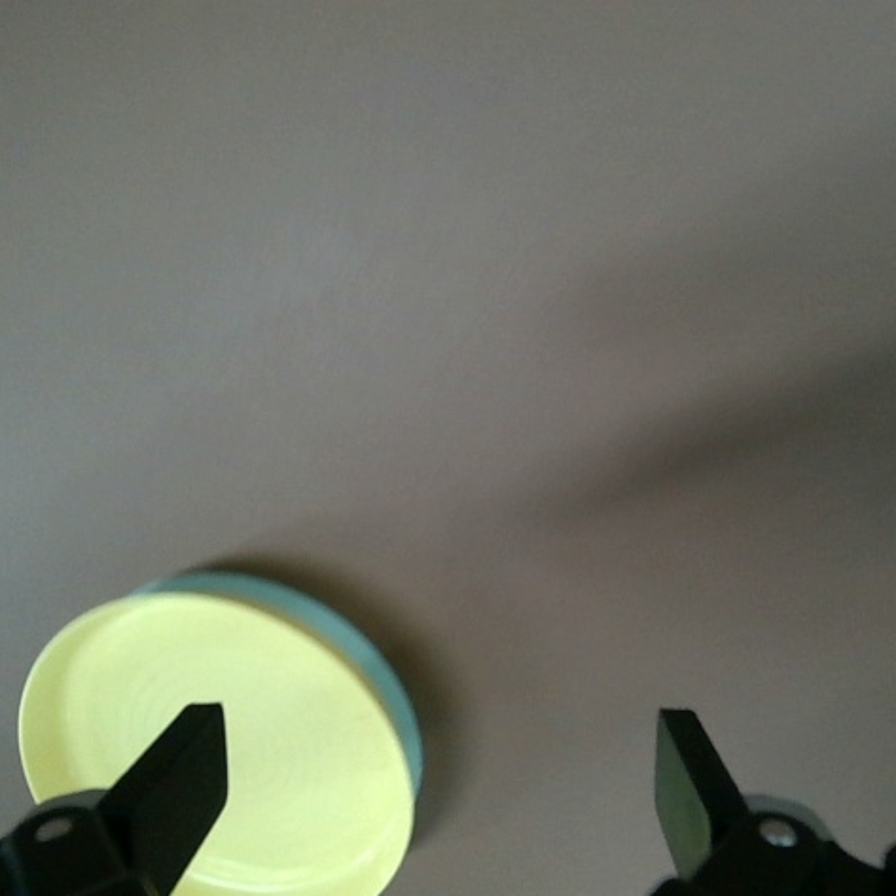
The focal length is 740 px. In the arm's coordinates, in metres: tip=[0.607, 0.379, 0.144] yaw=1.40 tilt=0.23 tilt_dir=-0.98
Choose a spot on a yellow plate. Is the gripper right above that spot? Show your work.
Yellow plate: at (313, 828)
Spot straight below the gripper: (527, 502)
Offset right in the picture ~ -0.103 m
Offset up in the picture ~ -0.166 m
Picture right, in the arm's axes = (cos(yaw), sin(yaw)) = (cos(1.40), sin(1.40)) = (0.170, 0.985)
Picture up, in the arm's axes = (-sin(yaw), cos(yaw)) = (-0.985, 0.170)
Move = offset right * picture right + offset up * picture up = -0.103 * (0.170, 0.985) + (-0.166) * (-0.985, 0.170) = (0.146, -0.130) m
Goal = tip + move = (0.607, 0.379) + (0.146, -0.130) = (0.753, 0.249) m
Distance to move = sqrt(0.146**2 + (-0.130)**2) = 0.195 m
Lined up (within 0.02 m)? 0.195 >= 0.02, so no
